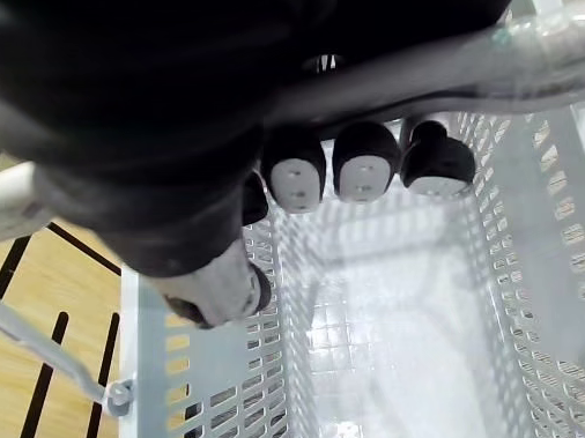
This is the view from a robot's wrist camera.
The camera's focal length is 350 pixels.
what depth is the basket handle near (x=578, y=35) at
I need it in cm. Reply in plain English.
That's 6.3 cm.
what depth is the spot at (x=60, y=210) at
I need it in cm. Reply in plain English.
That's 6.1 cm.
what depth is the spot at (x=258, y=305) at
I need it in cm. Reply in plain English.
That's 11.0 cm.
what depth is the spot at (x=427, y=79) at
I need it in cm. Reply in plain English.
That's 7.3 cm.
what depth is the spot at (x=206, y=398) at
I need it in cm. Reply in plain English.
That's 23.4 cm.
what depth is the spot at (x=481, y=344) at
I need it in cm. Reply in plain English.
That's 31.3 cm.
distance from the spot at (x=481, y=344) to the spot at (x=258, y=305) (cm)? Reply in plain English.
It comes to 28.3 cm.
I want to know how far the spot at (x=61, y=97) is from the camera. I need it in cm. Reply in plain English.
4.5 cm.
